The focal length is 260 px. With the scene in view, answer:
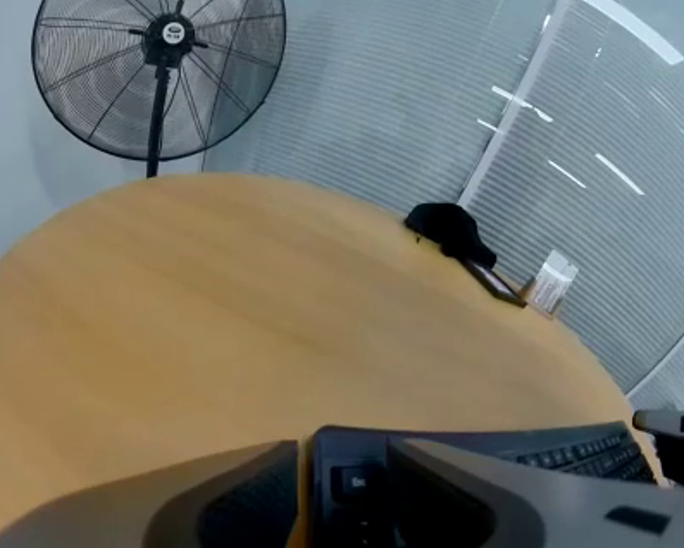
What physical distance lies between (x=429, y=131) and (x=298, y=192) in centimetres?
50.4

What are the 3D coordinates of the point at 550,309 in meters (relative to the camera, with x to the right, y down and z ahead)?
(0.502, 0.068, 0.523)

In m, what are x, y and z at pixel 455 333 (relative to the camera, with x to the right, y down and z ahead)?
(0.125, 0.063, 0.264)

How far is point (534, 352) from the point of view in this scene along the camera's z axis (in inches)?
12.43

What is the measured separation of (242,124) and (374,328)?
904 mm

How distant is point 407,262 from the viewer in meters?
0.399

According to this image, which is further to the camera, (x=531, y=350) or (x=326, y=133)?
(x=326, y=133)

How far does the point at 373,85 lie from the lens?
2.530ft

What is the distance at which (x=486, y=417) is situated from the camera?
166 mm

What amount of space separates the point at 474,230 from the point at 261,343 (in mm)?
645

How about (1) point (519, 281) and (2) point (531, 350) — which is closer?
(2) point (531, 350)

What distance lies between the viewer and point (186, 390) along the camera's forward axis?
110 millimetres

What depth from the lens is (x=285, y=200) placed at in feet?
1.458

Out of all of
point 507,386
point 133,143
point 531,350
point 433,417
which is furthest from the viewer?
point 133,143

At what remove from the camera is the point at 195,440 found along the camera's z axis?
0.298 ft

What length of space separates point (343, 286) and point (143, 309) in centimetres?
17.4

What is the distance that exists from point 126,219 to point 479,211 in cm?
86.6

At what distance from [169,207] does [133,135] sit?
0.691 meters

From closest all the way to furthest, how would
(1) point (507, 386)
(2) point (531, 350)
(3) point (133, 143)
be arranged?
(1) point (507, 386)
(2) point (531, 350)
(3) point (133, 143)

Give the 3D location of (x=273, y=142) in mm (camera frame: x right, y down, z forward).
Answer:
(-259, -509, 949)

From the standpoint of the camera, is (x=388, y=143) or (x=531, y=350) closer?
(x=531, y=350)

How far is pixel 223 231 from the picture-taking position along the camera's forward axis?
267mm

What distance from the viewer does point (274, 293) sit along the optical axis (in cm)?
20.7
